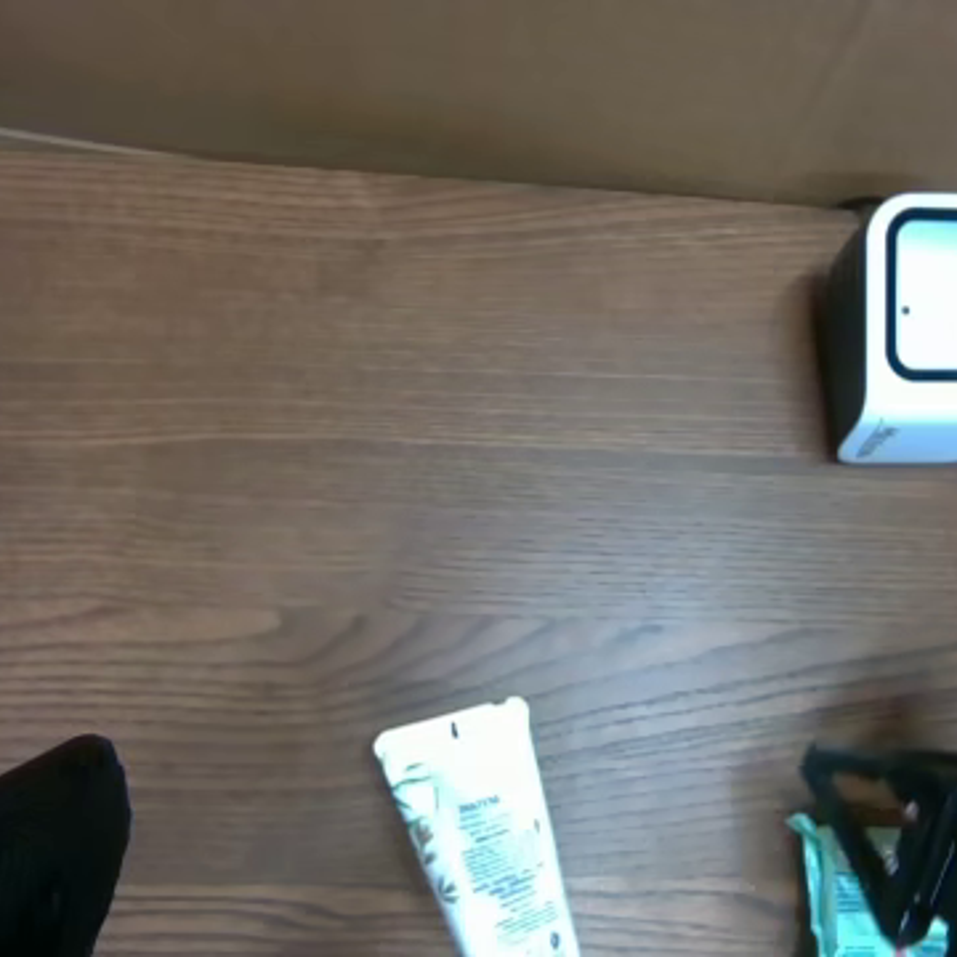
the tube seen at [458, 758] distance along gripper axis = 21.8 centimetres
left or right the tube seen at [458, 758] = left
